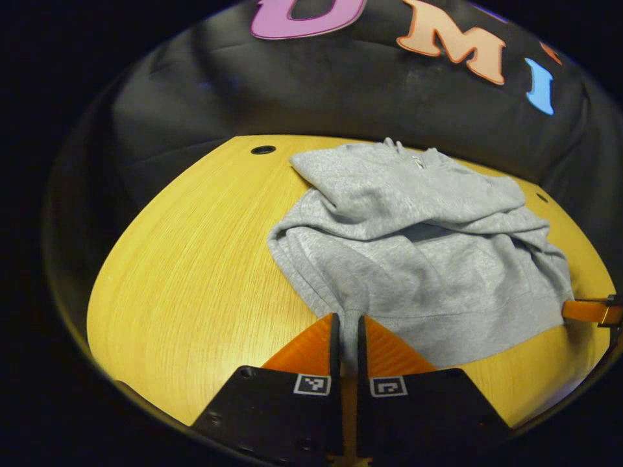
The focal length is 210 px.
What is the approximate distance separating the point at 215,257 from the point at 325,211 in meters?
0.128

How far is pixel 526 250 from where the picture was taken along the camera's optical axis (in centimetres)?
17.0

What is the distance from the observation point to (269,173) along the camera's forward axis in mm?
327

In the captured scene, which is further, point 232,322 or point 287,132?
point 287,132

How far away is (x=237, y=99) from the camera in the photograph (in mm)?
398

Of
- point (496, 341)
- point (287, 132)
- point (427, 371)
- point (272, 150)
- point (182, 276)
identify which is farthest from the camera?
point (287, 132)

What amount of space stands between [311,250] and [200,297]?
11.4 centimetres

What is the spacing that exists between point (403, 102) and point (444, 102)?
0.111m

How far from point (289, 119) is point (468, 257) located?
0.505 m

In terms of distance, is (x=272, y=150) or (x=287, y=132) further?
(x=287, y=132)

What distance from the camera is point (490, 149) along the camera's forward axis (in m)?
0.373

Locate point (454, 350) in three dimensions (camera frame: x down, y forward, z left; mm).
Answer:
(102, 104, -102)

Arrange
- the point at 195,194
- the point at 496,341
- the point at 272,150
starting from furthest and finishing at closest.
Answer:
the point at 272,150
the point at 195,194
the point at 496,341

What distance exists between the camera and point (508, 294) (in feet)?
0.419

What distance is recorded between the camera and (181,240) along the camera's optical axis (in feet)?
0.694

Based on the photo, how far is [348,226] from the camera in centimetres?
20.6

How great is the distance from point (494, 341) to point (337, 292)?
0.150 metres

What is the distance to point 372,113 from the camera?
1.366 feet

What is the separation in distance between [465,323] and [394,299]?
2.75 inches

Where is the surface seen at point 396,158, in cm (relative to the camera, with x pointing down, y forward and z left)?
(-16.0, 33.7, -15.2)

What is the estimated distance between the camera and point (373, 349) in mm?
90

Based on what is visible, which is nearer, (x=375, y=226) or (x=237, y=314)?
(x=237, y=314)

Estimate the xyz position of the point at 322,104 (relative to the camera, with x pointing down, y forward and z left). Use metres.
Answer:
(-0.349, 0.409, -0.010)
